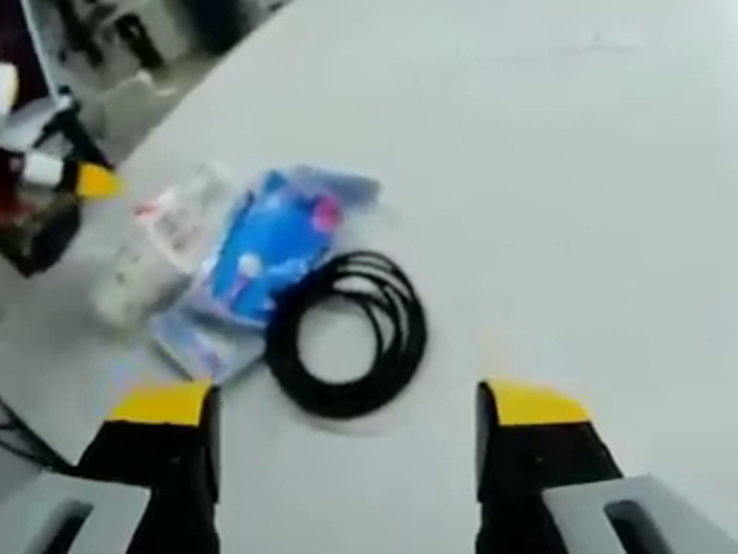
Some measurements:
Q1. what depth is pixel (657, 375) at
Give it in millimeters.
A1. Approx. 218 mm.

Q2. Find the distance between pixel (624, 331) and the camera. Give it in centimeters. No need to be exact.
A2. Approx. 24 cm.

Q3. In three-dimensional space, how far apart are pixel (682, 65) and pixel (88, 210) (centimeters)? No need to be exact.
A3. Approx. 81 cm.

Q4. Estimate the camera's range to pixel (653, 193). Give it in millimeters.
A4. Approx. 293 mm.

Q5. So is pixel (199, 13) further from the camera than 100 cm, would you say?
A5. Yep.

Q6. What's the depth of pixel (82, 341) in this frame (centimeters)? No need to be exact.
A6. Approx. 38 cm.

